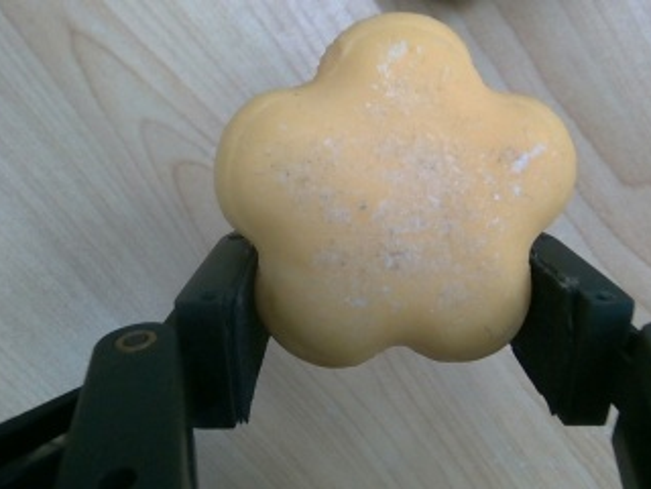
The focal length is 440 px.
What's the camera's distance to the spot at 454,345? (in cm) Answer in JSON.
=> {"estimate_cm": 7.5}
In terms of depth, which comes first from the camera: the flower-shaped yellow soap at 393,194 or the spot at 94,153? Answer in JSON.
=> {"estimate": "flower-shaped yellow soap at 393,194"}
Is the spot at 214,227 nearer than 32 cm to the camera or not? Answer in JSON.
=> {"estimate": true}
Need the closer of the spot at 212,194 and the spot at 373,212 to the camera. Answer in JSON.
=> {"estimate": "spot at 373,212"}
